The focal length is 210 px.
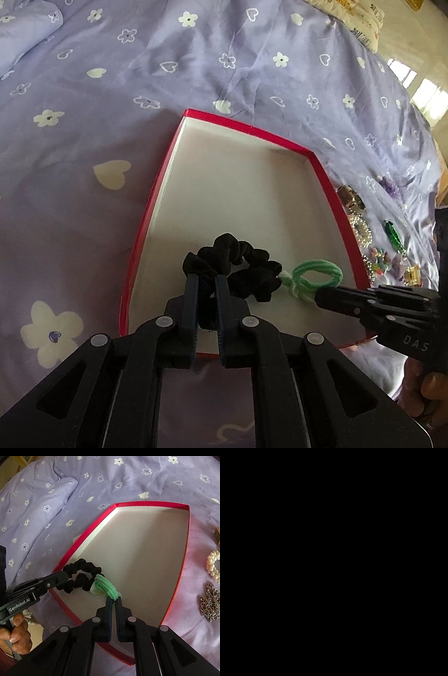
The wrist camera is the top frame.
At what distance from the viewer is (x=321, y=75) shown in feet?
1.415

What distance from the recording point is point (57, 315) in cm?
9.0

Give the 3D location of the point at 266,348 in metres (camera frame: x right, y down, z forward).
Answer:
(0.015, 0.043, 0.064)

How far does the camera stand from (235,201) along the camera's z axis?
0.214 m

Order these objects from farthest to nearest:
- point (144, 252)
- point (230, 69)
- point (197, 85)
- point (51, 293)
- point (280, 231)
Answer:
1. point (230, 69)
2. point (197, 85)
3. point (280, 231)
4. point (144, 252)
5. point (51, 293)

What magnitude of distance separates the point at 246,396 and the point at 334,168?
38.7 cm

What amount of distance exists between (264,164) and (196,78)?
0.773 ft

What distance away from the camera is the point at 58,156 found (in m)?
0.157

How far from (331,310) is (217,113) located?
0.333m

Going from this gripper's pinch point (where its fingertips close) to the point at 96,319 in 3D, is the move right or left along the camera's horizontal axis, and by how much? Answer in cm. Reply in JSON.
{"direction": "left", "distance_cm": 6.5}

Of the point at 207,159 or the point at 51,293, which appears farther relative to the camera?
the point at 207,159

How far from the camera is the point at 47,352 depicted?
74 millimetres

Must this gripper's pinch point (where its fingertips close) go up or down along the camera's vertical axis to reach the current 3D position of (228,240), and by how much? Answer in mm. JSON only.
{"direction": "up", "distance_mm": 26}

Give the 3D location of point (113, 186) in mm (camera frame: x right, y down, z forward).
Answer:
(-96, -34, 166)

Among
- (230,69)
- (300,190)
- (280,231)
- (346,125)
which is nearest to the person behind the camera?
(280,231)

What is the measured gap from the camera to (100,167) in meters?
0.171

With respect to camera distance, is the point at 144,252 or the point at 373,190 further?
the point at 373,190

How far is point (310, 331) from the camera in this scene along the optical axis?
15.2 centimetres

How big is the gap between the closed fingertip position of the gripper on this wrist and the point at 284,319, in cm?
7.6

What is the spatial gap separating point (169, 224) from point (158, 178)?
39mm

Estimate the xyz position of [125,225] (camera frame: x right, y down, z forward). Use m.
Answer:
(-0.076, 0.001, 0.151)

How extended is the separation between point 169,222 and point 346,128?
0.586 m

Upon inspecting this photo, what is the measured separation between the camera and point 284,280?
0.164 metres

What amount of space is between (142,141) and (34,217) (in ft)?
0.465

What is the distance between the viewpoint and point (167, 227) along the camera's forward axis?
0.546 feet

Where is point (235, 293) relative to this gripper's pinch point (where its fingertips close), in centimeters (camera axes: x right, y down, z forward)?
(1.9, 0.9, 0.6)

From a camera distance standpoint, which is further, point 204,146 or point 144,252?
point 204,146
